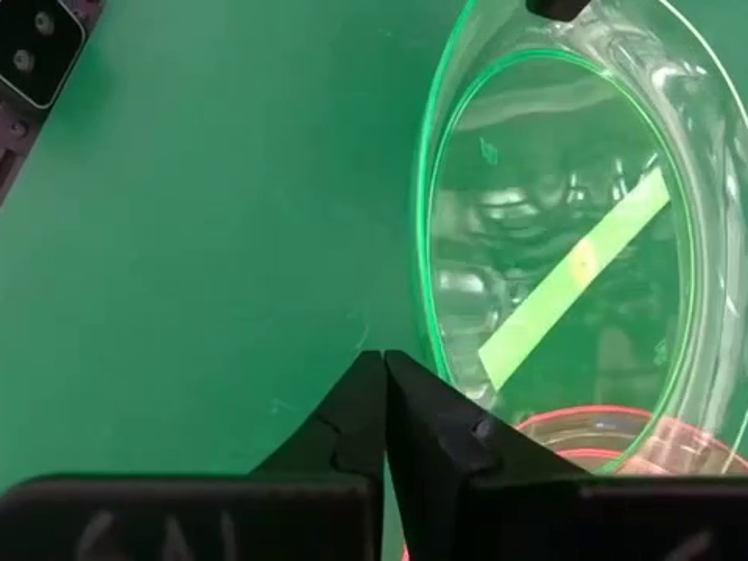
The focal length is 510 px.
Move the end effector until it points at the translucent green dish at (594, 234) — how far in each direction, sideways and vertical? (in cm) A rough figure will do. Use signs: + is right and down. [9, 0]
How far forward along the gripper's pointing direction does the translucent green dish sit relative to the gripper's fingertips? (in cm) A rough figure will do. 10
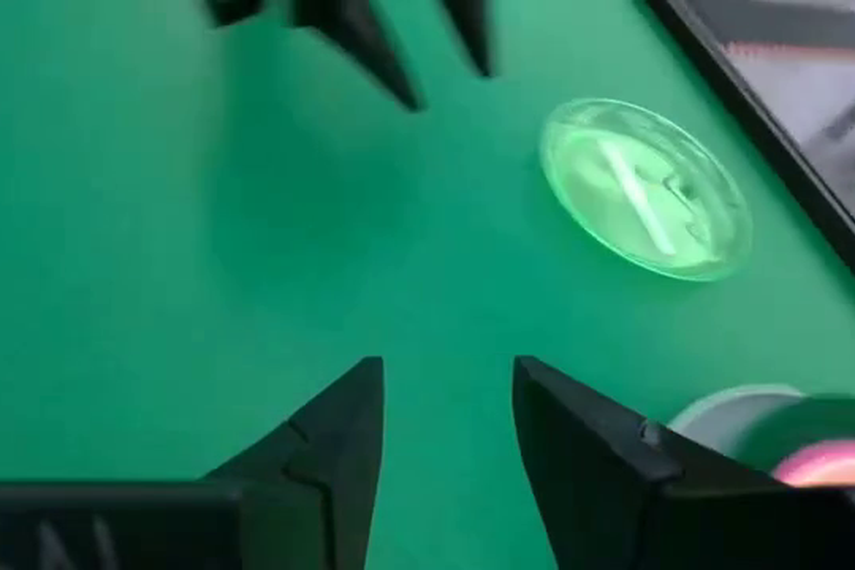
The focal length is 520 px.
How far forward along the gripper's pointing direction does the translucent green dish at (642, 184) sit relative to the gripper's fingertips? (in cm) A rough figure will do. 27
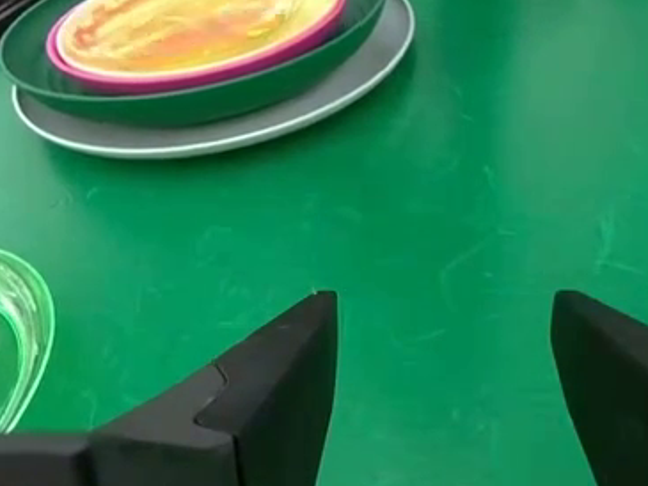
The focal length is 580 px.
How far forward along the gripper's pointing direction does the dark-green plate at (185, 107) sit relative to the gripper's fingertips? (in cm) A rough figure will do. 20
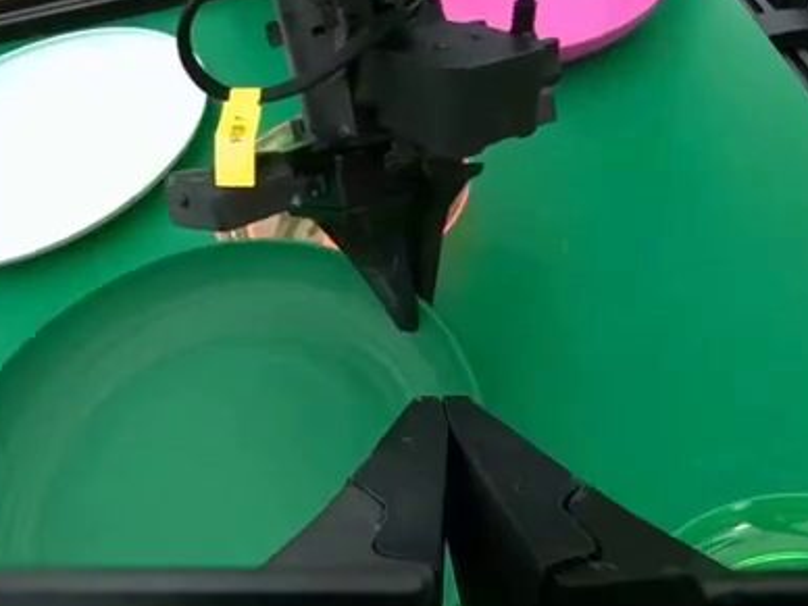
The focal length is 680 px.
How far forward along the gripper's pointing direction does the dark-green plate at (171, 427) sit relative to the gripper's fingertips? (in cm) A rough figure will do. 19
